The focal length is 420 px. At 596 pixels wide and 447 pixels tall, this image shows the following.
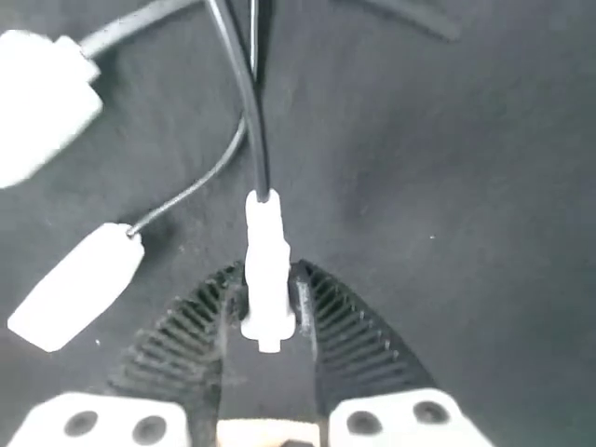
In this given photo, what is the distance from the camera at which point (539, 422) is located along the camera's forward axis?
205mm

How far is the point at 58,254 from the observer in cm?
17.6

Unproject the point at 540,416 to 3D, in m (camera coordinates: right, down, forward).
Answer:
(0.119, 0.096, 0.204)

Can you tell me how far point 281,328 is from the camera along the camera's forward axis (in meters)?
0.122

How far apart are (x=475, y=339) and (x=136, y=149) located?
0.162 meters

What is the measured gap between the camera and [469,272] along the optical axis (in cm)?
17.5

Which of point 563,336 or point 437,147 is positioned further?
point 563,336

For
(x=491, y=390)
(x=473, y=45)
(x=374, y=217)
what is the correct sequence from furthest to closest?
(x=491, y=390), (x=374, y=217), (x=473, y=45)

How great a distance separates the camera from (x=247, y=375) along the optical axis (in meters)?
0.198

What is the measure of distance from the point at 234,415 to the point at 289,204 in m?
0.114

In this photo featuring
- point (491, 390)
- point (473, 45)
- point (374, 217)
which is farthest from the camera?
point (491, 390)

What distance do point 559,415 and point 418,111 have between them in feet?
0.546

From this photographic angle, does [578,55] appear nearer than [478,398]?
Yes

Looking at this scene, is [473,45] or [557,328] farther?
[557,328]

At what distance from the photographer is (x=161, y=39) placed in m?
0.143

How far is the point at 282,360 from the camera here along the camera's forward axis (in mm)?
194

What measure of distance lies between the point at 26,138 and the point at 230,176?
68mm

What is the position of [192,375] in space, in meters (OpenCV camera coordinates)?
(-0.020, 0.032, 0.085)

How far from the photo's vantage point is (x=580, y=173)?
15.7 cm

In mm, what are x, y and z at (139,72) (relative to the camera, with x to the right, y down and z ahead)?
(-53, -50, 147)

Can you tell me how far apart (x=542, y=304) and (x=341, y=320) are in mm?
123

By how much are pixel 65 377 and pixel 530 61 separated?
0.769 ft

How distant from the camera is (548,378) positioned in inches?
7.67
